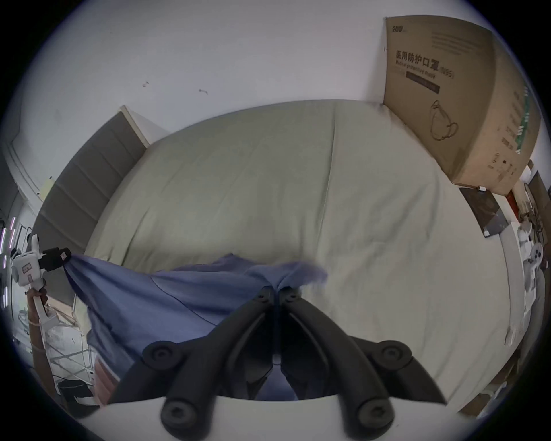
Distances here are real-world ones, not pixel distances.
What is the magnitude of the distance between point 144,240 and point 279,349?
1.440 ft

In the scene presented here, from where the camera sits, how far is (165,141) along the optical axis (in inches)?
29.20

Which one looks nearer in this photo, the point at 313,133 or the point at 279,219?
the point at 279,219

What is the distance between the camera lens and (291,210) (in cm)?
30.4

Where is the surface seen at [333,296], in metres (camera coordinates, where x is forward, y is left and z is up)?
(0.211, -0.084, -0.110)

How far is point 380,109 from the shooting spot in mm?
517

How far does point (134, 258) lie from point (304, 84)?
3.091 feet

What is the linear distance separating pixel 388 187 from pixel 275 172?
0.26 meters

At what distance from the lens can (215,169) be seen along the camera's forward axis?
428mm

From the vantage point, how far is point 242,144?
1.563 feet

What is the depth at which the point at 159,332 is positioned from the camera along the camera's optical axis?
0.647 ft

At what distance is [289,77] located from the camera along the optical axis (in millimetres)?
563

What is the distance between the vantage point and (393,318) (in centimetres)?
17.0

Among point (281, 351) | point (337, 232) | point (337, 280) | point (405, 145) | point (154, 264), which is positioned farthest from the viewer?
point (405, 145)

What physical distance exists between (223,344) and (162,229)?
1.309ft

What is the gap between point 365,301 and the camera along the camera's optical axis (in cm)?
19.6

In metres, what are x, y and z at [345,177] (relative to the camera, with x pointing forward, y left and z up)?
(0.324, -0.152, 0.093)

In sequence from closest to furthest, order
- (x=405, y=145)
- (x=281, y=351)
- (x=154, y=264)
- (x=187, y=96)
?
(x=281, y=351), (x=154, y=264), (x=405, y=145), (x=187, y=96)

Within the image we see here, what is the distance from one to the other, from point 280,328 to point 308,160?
0.36 meters

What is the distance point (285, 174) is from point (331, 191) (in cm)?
11.1

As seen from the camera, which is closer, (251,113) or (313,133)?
(313,133)

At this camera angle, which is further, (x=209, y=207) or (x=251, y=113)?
(x=251, y=113)

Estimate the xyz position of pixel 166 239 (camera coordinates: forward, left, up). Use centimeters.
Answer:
(32.7, 25.7, -4.3)
